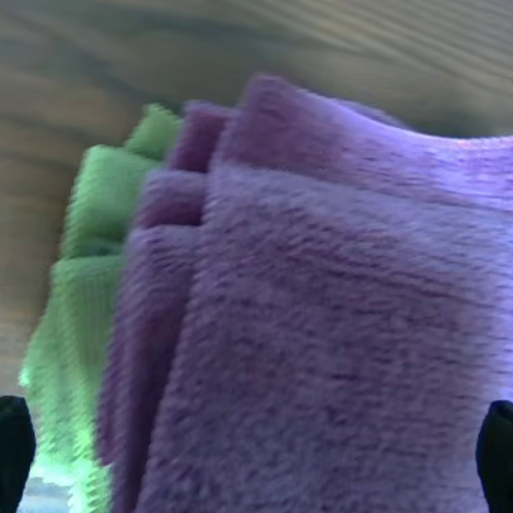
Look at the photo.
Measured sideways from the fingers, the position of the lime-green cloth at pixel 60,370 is two inches to the left.
